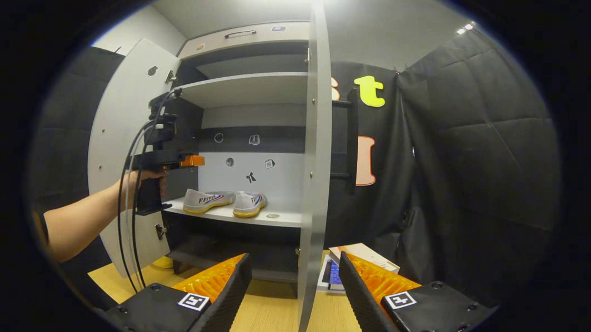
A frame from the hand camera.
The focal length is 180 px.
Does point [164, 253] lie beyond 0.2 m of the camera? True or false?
true

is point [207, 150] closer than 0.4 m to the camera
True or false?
false

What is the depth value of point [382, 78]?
0.980 m or so.

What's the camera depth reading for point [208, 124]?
Looks like 0.700 m.

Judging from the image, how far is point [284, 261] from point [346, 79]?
It's about 1.160 m.

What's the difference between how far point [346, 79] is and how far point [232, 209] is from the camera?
Looks like 0.485 m.

